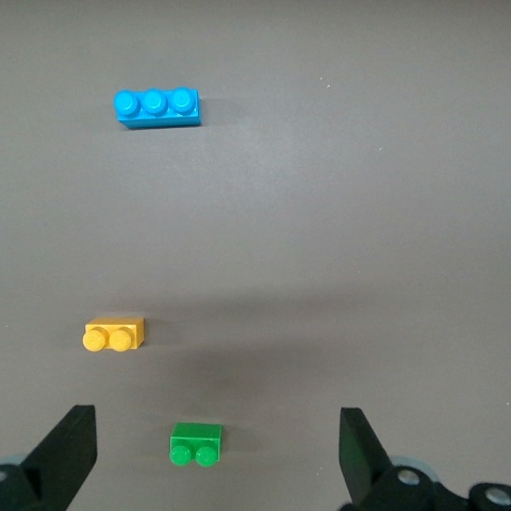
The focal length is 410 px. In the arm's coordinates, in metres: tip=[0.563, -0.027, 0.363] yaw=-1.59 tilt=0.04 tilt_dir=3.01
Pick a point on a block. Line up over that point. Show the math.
Block: at (149, 109)
Going straight down, the gripper lands at: (239, 270)
Error right in the picture: about -0.096 m
Error up in the picture: about 0.192 m
Picture right, in the arm's axes = (cos(yaw), sin(yaw)) = (cos(-1.59), sin(-1.59)) = (-0.019, -1.000)
Picture up, in the arm's axes = (-sin(yaw), cos(yaw)) = (1.000, -0.019)
Move = error right * picture right + error up * picture up = -0.096 * (-0.019, -1.000) + 0.192 * (1.000, -0.019) = (0.194, 0.092) m
Goal = tip + move = (0.563, -0.027) + (0.194, 0.092) = (0.757, 0.065) m
Distance to move = sqrt(0.194^2 + 0.092^2) = 0.215 m
Lined up before the move (within 0.02 m)? 0.215 >= 0.02, so no
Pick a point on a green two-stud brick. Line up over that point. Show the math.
Green two-stud brick: at (194, 441)
Going straight down, the gripper lands at: (239, 270)
Error right in the picture: about -0.061 m
Error up in the picture: about -0.210 m
Picture right, in the arm's axes = (cos(yaw), sin(yaw)) = (cos(-1.59), sin(-1.59)) = (-0.019, -1.000)
Picture up, in the arm's axes = (-sin(yaw), cos(yaw)) = (1.000, -0.019)
Move = error right * picture right + error up * picture up = -0.061 * (-0.019, -1.000) + (-0.210) * (1.000, -0.019) = (-0.209, 0.065) m
Goal = tip + move = (0.563, -0.027) + (-0.209, 0.065) = (0.354, 0.038) m
Distance to move = sqrt((-0.209)^2 + 0.065^2) = 0.219 m
Lined up before the move (within 0.02 m)? 0.219 >= 0.02, so no
